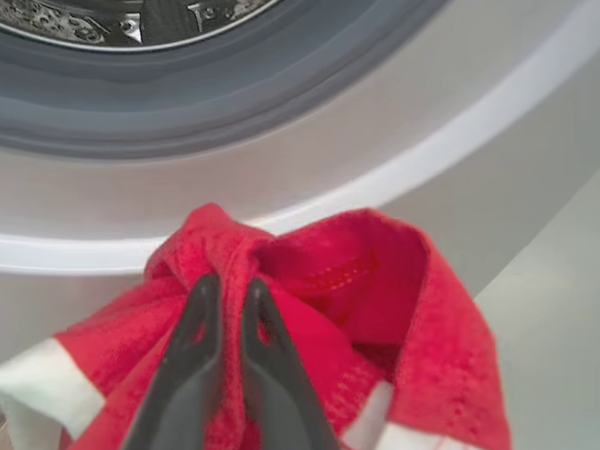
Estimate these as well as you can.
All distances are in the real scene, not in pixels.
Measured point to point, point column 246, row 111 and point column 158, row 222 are 8 centimeters apart.
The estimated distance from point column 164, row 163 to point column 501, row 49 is 17 centimeters.
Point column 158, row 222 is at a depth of 25 centimeters.
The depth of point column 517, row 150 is 26 centimeters.
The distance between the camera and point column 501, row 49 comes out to 22 centimeters.
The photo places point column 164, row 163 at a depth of 23 centimeters.
